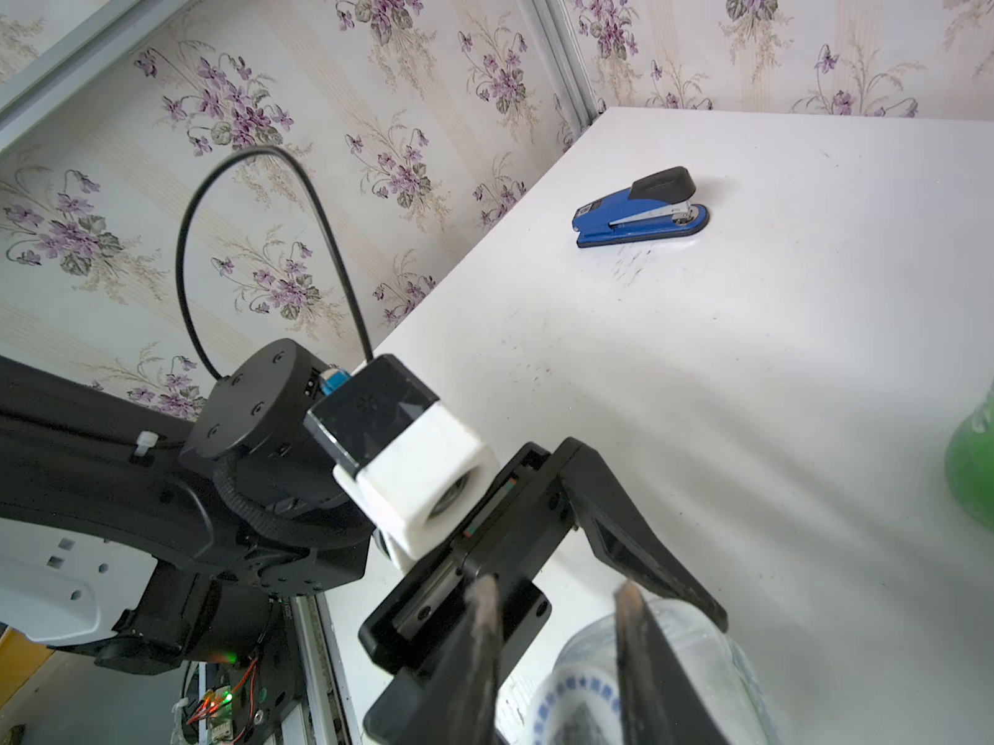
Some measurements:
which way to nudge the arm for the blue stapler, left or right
right

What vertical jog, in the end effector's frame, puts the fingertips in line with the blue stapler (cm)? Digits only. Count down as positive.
-3.0

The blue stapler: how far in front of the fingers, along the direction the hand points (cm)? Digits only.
41.3

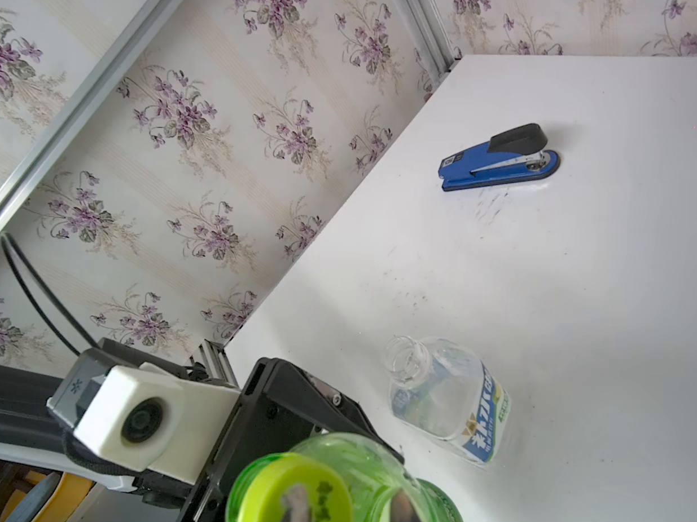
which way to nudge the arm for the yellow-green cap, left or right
left

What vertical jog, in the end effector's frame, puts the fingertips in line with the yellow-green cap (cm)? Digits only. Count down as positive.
-0.5

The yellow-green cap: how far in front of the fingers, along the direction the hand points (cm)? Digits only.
0.8

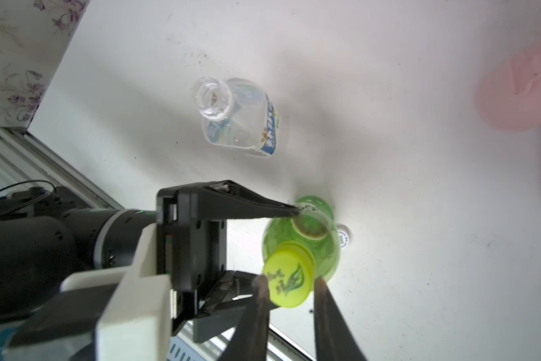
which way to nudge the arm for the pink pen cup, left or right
right

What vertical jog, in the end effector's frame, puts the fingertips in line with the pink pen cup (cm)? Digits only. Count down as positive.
-4.8

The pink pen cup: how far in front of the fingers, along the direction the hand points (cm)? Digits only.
20.2

